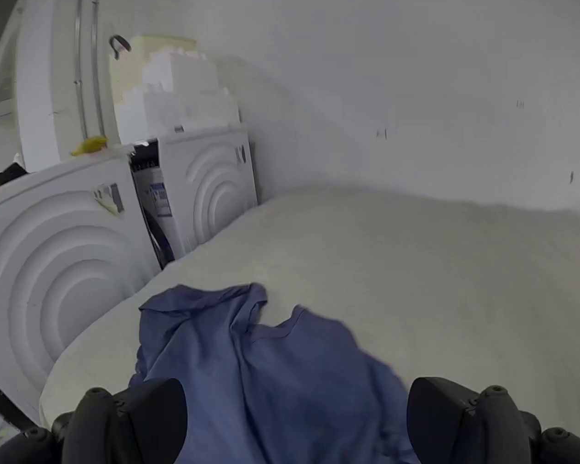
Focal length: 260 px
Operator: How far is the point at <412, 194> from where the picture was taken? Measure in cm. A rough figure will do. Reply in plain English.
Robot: In camera coordinates, the point at <412, 194> has a depth of 111 centimetres.
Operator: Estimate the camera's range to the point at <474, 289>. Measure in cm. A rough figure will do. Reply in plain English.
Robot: In camera coordinates, the point at <474, 289> has a depth of 40 centimetres.
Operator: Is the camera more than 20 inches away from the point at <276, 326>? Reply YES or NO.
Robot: NO.
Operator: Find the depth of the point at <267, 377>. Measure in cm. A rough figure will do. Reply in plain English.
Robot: The range from the camera to the point at <267, 377> is 29 centimetres.
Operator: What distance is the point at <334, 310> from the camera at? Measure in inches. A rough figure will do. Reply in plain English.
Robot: The point at <334, 310> sits 16 inches from the camera.
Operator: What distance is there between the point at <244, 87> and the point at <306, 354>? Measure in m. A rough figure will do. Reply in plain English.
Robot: As the crow flies, the point at <244, 87> to the point at <306, 354> is 1.29 metres.
